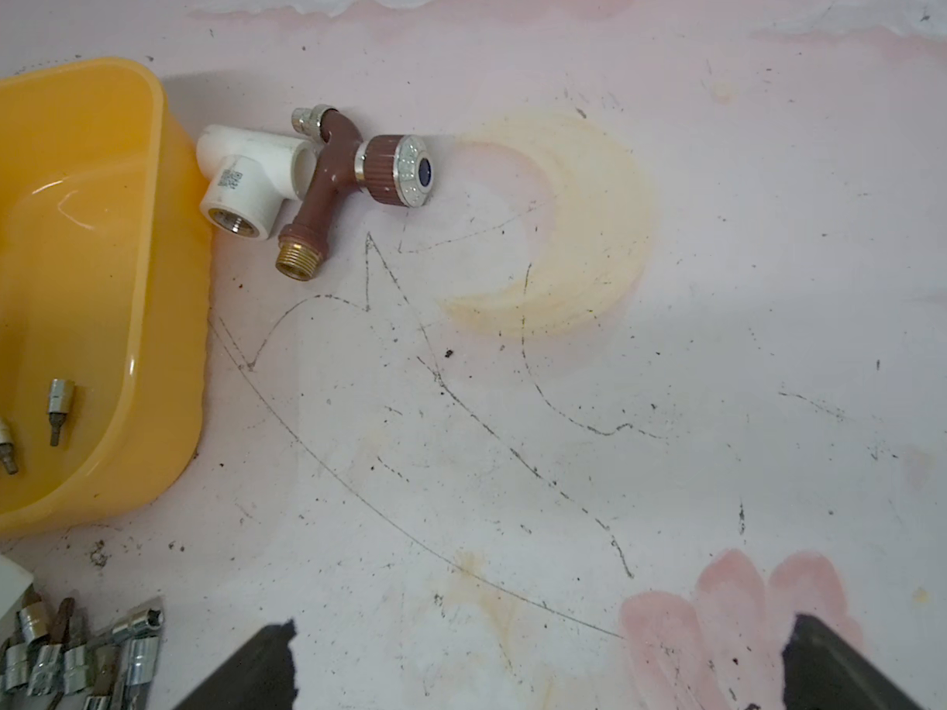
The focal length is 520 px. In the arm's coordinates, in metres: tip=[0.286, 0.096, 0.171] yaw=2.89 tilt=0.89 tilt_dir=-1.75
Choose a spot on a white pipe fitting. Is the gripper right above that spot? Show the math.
White pipe fitting: at (259, 163)
Spot straight below the gripper: (563, 621)
Gap right in the image ≈ -0.172 m
Gap up in the image ≈ 0.223 m
Image right, in the arm's axes = (cos(yaw), sin(yaw)) = (cos(2.89), sin(2.89)) = (-0.969, 0.249)
Image up, in the arm's axes = (-sin(yaw), cos(yaw)) = (-0.249, -0.969)
Move = gap right × image right + gap up × image up = -0.172 × (-0.969, 0.249) + 0.223 × (-0.249, -0.969) = (0.111, -0.259) m
Target = tip + move = (0.286, 0.096) + (0.111, -0.259) = (0.397, -0.163) m
Distance to move = √(0.111² + (-0.259)²) = 0.282 m
Lined up (within 0.02 m)? 0.282 ≥ 0.02, so no
